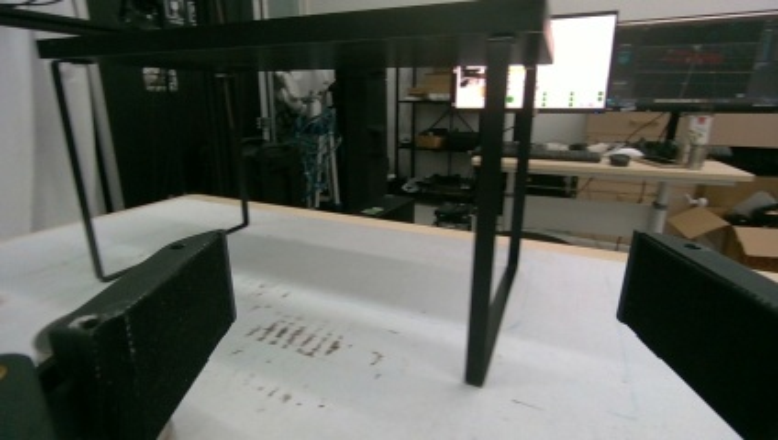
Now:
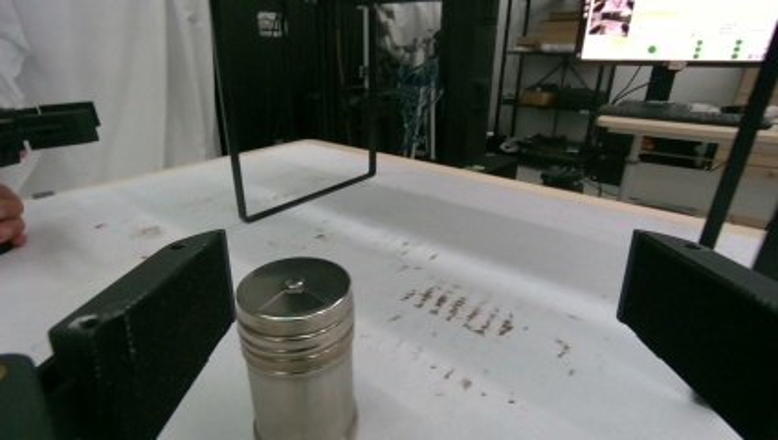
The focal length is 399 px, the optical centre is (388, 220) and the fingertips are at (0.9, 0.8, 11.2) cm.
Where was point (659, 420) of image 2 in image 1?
[434, 401]
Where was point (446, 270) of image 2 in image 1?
[294, 305]
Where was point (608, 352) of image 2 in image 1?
[412, 356]
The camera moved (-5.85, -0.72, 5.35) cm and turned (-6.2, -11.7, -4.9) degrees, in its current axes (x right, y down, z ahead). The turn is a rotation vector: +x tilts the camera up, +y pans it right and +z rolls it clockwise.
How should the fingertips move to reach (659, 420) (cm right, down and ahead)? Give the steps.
Same point in image 1: (434, 401)
Lens distortion: small
Without the rotation = (434, 401) rotated by (6.2, 11.7, 4.9) degrees = (502, 364)
Disparity in x = 502 - 659 = -157 px
Pixels from centre = 502 - 388 = 114 px
Depth = (focal length * move right - pixels from centre * move ahead) / disparity = (399 * (-5.85) - 114 * 5.35) / (-157) = (-2334.15 - 609.9) / (-157) = -2944.05 / (-157) = 18.8 cm
Right of the camera ≈ 13.0 cm
Down from the camera ≈ 9.6 cm
Offset = (right, down, depth) - fingertips = (13.0, 9.6, 18.8) - (0.9, 0.8, 11.2) = (12.1, 8.8, 7.6) cm
If I closed now, would that point be between the fingertips? no
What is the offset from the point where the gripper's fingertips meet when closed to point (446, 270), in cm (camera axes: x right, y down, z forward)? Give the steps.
Same point in image 1: (294, 305)
Lens distortion: small
Without the rotation = (294, 305) rotated by (6.2, 11.7, 4.9) degrees = (373, 254)
Disparity in x = 373 - 446 = -73 px
Pixels from centre = 373 - 388 = -15 px
Depth = (focal length * move right - pixels from centre * move ahead) / disparity = (399 * (-5.85) - (-15) * 5.35) / (-73) = (-2334.15 - (-80.25)) / (-73) = -2253.9 / (-73) = 30.9 cm
Right of the camera = (x - centre x) * depth / focal length = (446 - 388) * 30.9 / 399 = 4.5 cm
Down from the camera = (y - centre y) * depth / focal length = (270 - 220) * 30.9 / 399 = 3.9 cm
Offset = (right, down, depth) - fingertips = (4.5, 3.9, 30.9) - (0.9, 0.8, 11.2) = (3.6, 3.1, 19.7) cm
If I closed now, would that point be between the fingertips? no
